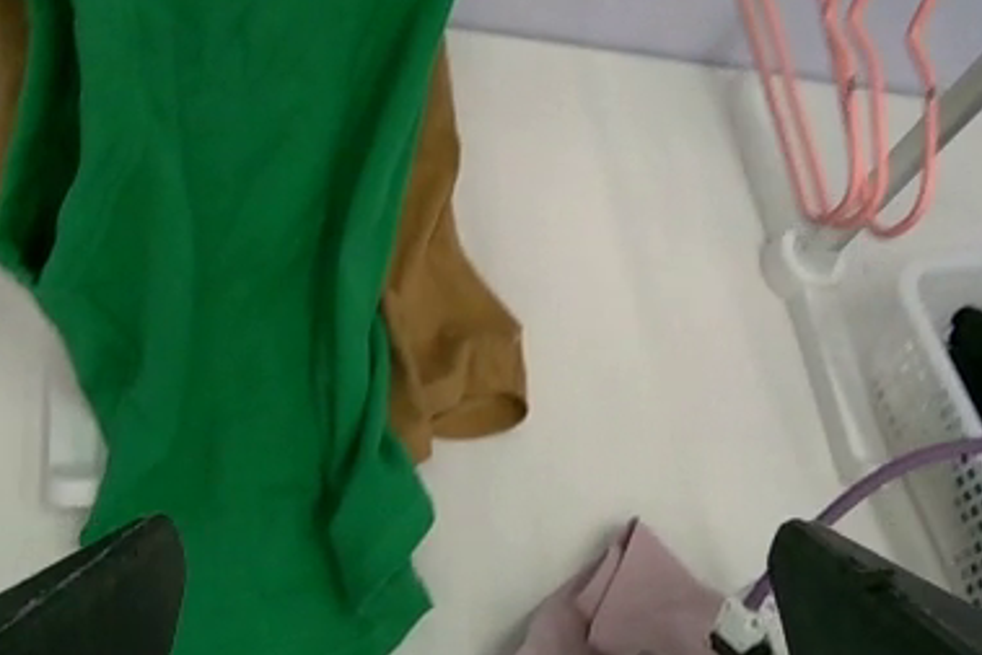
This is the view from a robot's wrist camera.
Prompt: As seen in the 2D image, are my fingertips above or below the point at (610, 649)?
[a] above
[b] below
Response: [a]

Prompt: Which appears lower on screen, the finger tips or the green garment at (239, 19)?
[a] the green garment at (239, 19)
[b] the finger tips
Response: [b]

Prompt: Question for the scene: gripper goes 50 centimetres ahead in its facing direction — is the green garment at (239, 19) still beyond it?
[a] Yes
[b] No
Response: [b]

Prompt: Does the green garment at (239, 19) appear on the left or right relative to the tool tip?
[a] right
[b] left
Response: [b]

